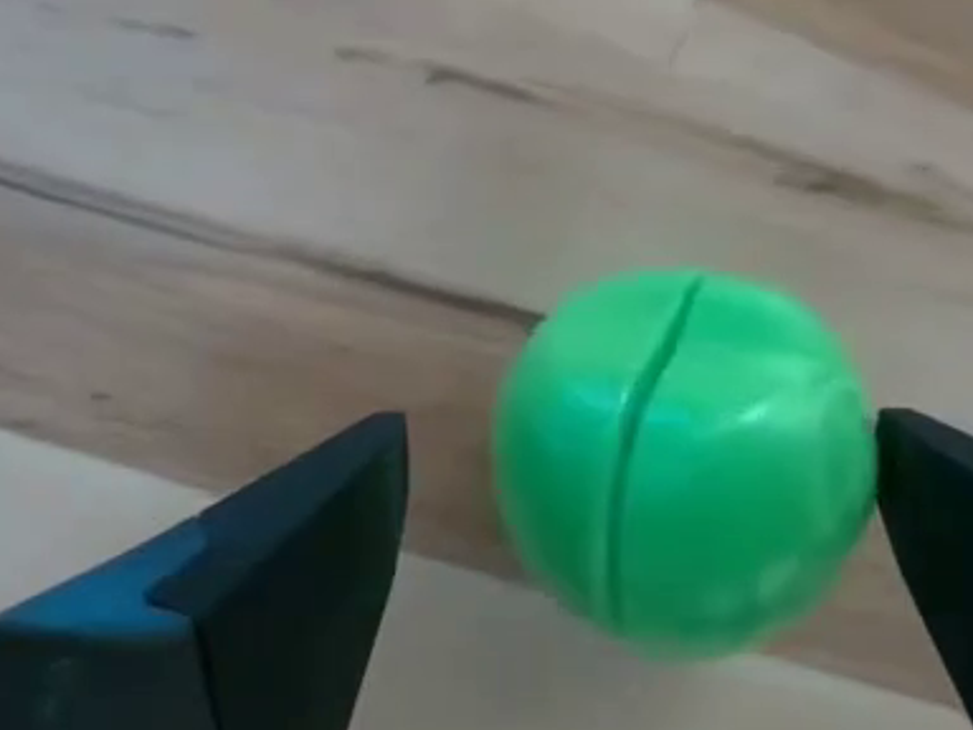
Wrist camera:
the green toy ball span across (centimetres): 4.7
the green toy ball depth estimate (centimetres): 9.5
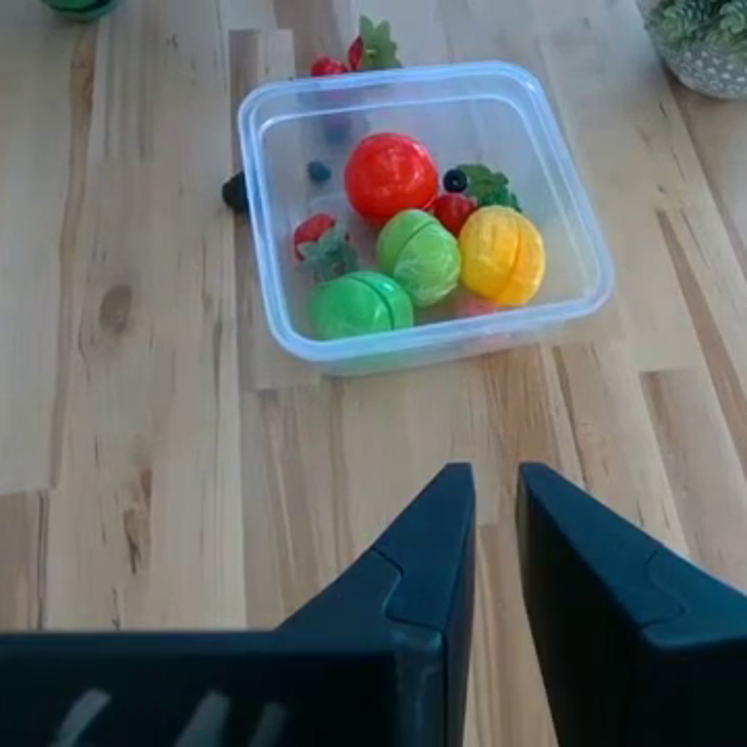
the red ball at pixel <389, 169> span across (centimetres): 5.2
the larger dark berry at pixel <457, 183> depth estimate (centimetres): 40.3
